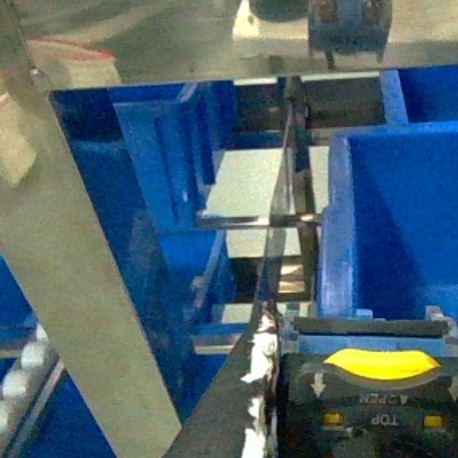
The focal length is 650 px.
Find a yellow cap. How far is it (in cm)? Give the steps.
Pixel: (397, 363)
Edge pixels: (330, 363), (437, 366)
Size in pixels = sqrt((437 - 330)**2 + (366 - 363)**2) = 107 px
Physical size ~ 1.5 cm
Depth = focal length * physical size / size in pixels = 650 * 1.5 / 107 = 9.1 cm
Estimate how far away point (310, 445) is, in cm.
8.4
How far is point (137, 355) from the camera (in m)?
0.244
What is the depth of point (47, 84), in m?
0.174
